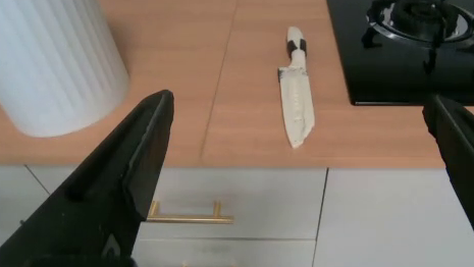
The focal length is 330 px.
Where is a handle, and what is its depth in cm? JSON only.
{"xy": [172, 219], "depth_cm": 48.2}
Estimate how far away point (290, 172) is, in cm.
42.6
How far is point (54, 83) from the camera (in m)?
0.377
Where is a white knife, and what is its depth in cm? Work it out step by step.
Pixel: (293, 74)
Opposite edges: (281, 88), (309, 85)
Apparent span = √((309 - 281)² + (88 - 85)²) = 28 px
Actual span ≈ 4.0 cm
Depth = focal length × actual span / apparent span = 330 × 4.0 / 28 = 47.1 cm
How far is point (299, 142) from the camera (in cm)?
39.9
